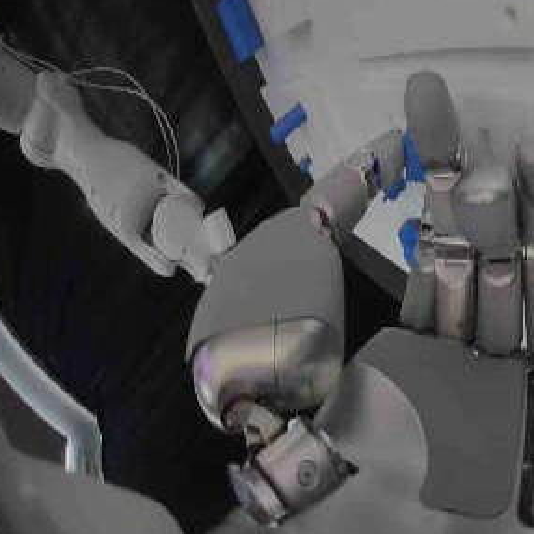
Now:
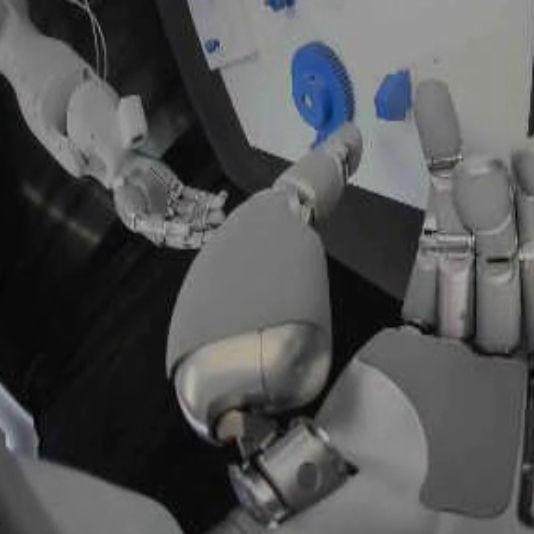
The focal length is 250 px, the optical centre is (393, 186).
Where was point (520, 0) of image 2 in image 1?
out of view
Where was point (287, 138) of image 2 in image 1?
[382, 243]
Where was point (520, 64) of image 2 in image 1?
out of view
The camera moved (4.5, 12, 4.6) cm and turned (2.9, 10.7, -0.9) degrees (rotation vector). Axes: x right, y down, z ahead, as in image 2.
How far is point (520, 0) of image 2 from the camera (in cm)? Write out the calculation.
Match in image 1: out of view, so can't triangulate
Depth by eye ≈ 8.8 cm
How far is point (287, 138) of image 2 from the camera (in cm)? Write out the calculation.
Match in image 1: (382, 243)
Lens distortion: too large to triangulate
Depth by eye ≈ 26.9 cm
